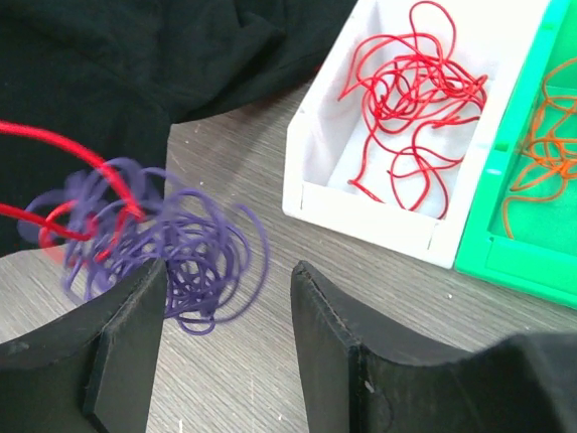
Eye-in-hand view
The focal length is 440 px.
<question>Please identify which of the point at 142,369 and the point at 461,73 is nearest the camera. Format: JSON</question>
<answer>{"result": "point at 142,369"}</answer>
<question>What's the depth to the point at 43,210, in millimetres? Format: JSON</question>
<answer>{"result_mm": 258}</answer>
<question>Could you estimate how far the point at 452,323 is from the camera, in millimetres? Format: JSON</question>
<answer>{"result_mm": 291}</answer>
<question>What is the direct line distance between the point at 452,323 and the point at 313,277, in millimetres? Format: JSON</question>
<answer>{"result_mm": 201}</answer>
